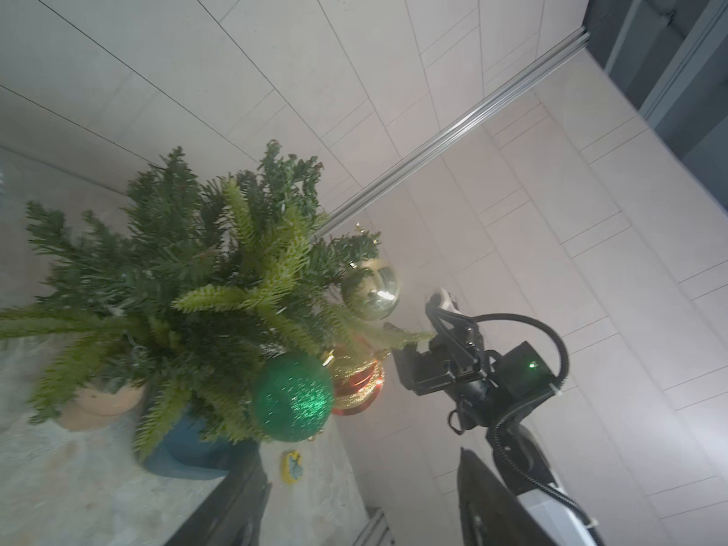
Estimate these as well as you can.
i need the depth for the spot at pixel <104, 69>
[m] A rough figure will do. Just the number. 0.42
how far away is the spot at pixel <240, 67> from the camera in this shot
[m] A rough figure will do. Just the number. 0.49
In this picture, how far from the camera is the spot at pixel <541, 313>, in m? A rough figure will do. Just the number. 0.69
